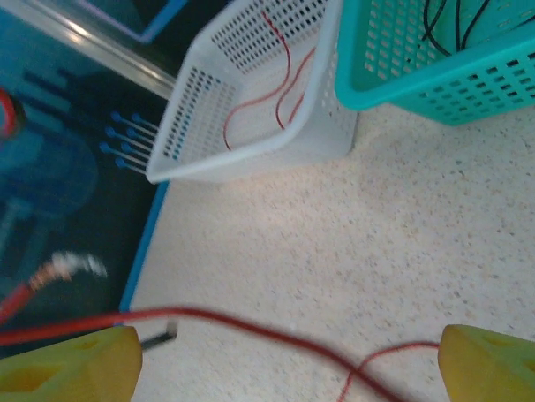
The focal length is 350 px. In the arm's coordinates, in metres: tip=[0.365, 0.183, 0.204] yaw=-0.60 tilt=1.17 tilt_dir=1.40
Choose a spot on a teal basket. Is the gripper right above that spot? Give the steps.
Teal basket: pixel (375, 34)
Going straight down, the gripper lands at: (511, 382)
Error right in the picture ≈ 0.004 m
Error up in the picture ≈ 0.245 m
Picture right, in the arm's axes = (cos(yaw), sin(yaw)) = (cos(-0.60), sin(-0.60)) = (0.825, -0.565)
Picture up, in the arm's axes = (-sin(yaw), cos(yaw)) = (0.565, 0.825)
Move = error right × picture right + error up × picture up = 0.004 × (0.825, -0.565) + 0.245 × (0.565, 0.825) = (0.142, 0.200) m
Target = tip + move = (0.365, 0.183) + (0.142, 0.200) = (0.507, 0.383) m
Length of the move = √(0.142² + 0.200²) = 0.245 m
Lined up (within 0.02 m)? 0.245 ≥ 0.02, so no
